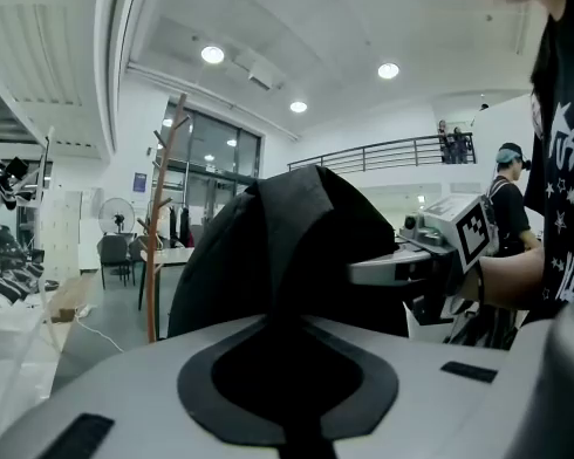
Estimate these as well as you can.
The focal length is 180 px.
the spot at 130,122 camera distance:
297 cm
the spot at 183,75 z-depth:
336 cm
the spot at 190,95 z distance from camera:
388 cm
